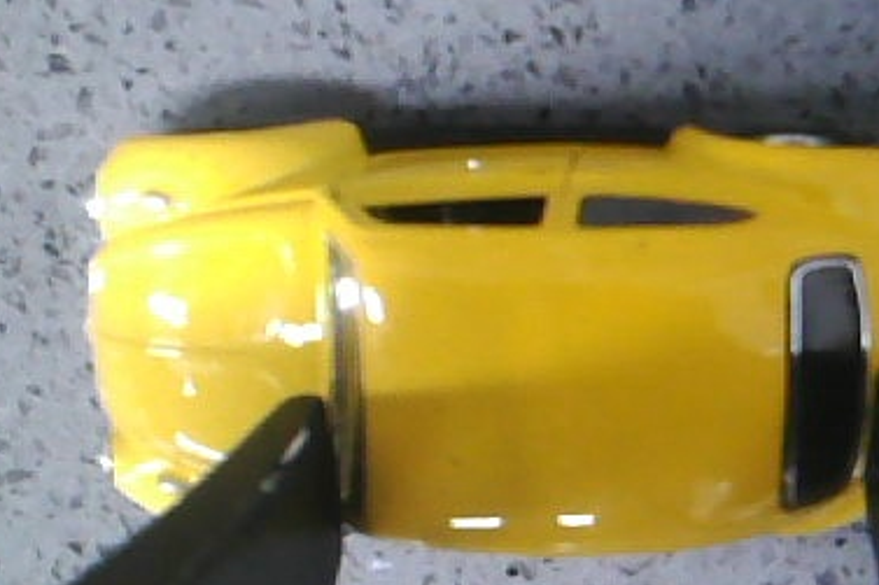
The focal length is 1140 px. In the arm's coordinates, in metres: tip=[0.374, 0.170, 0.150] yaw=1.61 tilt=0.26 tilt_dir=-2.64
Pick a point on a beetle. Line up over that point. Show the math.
Beetle: at (558, 327)
Where the gripper would land: (623, 472)
Offset right in the picture ≈ -0.005 m
Offset up in the picture ≈ 0.016 m
Picture right, in the arm's axes = (cos(yaw), sin(yaw)) = (cos(1.61), sin(1.61)) = (-0.039, 0.999)
Picture up, in the arm's axes = (-sin(yaw), cos(yaw)) = (-0.999, -0.039)
Move = offset right · picture right + offset up · picture up = -0.005 · (-0.039, 0.999) + 0.016 · (-0.999, -0.039) = (-0.016, -0.006) m
Target = tip + move = (0.374, 0.170) + (-0.016, -0.006) = (0.358, 0.164) m
Distance to move = √((-0.016)² + (-0.006)²) = 0.017 m
Lined up before moving (within 0.02 m)? 0.017 < 0.02, so yes
